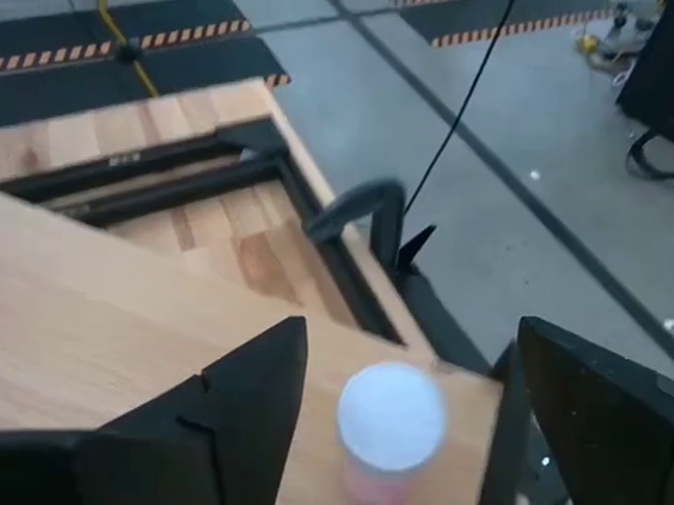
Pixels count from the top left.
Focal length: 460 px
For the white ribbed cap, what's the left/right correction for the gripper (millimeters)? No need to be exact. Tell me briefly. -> 6 mm left, more or less.
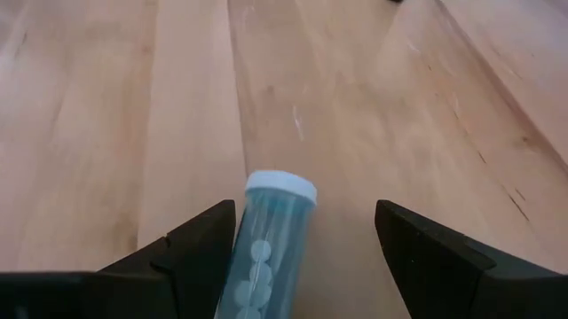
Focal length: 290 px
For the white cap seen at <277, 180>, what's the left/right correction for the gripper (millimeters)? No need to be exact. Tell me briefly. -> 12 mm left, more or less.
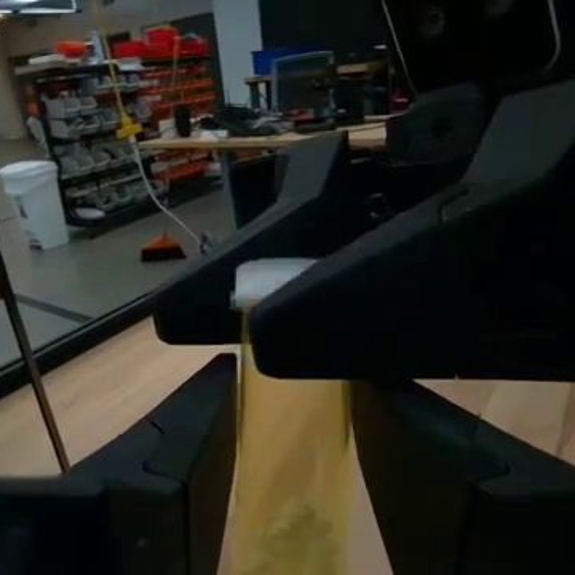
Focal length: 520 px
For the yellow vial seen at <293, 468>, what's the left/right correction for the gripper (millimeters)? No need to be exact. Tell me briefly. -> 2 mm left, more or less.
